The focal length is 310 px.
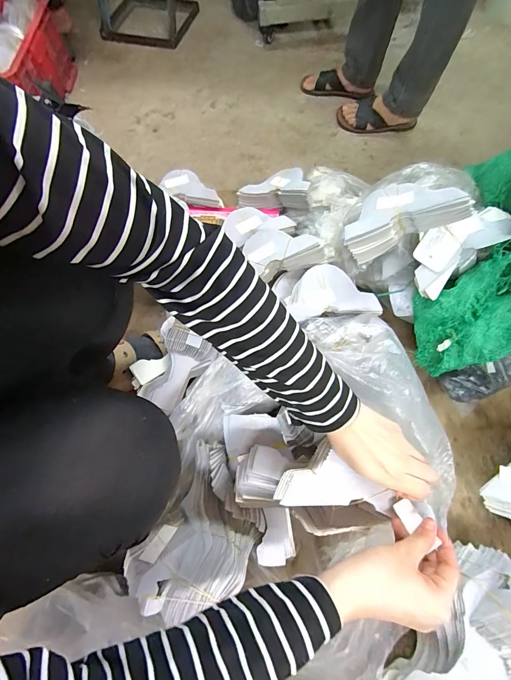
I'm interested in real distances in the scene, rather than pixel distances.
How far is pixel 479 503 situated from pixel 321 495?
318mm

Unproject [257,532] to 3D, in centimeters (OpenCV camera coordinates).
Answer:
(0.3, 27.6, 44.8)

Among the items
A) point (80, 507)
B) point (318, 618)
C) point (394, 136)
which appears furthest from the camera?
point (394, 136)

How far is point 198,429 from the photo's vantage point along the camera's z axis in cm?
49.5

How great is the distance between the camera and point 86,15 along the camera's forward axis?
43.12 inches

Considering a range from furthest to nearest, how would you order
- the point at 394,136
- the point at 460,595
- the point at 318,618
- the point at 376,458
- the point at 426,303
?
the point at 394,136, the point at 426,303, the point at 460,595, the point at 376,458, the point at 318,618

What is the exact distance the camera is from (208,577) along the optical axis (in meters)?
0.38

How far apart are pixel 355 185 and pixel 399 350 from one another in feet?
1.24

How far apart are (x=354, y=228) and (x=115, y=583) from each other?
66.4 centimetres

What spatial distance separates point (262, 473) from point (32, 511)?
23.8cm

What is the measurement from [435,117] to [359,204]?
2.145ft

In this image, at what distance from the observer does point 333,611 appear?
261mm

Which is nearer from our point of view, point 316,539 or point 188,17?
point 316,539

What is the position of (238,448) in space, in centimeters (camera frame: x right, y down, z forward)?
(-2.4, 15.9, 45.6)

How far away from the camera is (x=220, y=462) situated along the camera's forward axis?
45.4 centimetres

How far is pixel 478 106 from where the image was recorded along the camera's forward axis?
927mm

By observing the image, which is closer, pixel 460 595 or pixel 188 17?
pixel 460 595

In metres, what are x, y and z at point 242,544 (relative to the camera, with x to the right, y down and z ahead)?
(-0.017, 0.278, 0.424)

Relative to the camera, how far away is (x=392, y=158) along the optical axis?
2.879ft

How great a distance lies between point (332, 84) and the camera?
0.93m

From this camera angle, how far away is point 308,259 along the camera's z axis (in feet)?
1.77

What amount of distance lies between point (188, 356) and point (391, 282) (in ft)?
1.21

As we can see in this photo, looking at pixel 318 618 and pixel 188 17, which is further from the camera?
pixel 188 17
